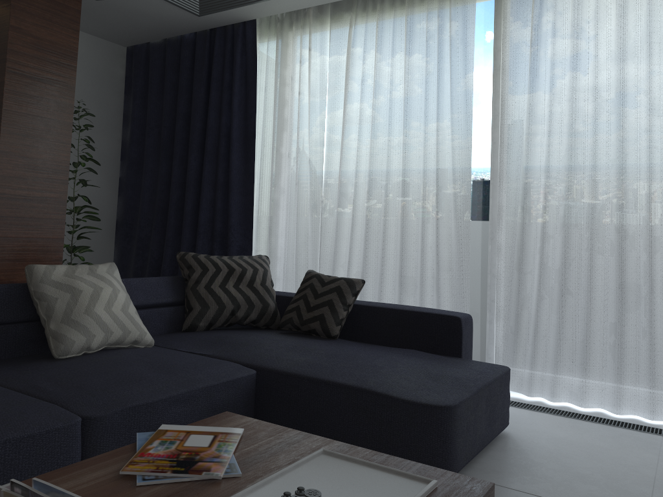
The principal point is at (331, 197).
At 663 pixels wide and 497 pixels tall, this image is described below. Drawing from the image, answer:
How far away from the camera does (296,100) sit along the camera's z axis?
437 cm

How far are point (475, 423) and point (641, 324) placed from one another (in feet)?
4.32

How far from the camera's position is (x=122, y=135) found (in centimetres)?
531

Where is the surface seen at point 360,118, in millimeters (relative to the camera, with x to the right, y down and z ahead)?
(203, -554, 4023)

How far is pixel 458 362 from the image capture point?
105 inches

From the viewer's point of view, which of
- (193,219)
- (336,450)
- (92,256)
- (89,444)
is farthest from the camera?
(92,256)

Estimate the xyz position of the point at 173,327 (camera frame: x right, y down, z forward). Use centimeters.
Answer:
(-88, 72, 317)

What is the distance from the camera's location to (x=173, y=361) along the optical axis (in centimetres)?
242

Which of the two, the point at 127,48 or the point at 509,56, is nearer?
the point at 509,56

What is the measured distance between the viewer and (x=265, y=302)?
10.9ft

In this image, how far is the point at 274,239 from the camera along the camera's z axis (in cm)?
434

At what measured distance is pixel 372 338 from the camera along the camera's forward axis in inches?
123

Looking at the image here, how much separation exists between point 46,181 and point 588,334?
333 centimetres

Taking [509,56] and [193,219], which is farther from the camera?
[193,219]

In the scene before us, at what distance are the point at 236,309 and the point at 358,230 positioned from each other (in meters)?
1.13

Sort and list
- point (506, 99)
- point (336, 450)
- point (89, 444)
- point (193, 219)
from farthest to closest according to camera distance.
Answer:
point (193, 219) > point (506, 99) > point (89, 444) > point (336, 450)

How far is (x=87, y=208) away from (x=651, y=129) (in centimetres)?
434

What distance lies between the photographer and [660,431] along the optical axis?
9.17ft

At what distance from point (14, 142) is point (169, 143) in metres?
1.63

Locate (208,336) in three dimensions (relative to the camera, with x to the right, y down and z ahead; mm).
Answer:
(-633, 720, 2952)

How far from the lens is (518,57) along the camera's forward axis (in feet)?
11.2

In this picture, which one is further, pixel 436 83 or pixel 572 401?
pixel 436 83

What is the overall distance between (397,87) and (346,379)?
7.37 ft
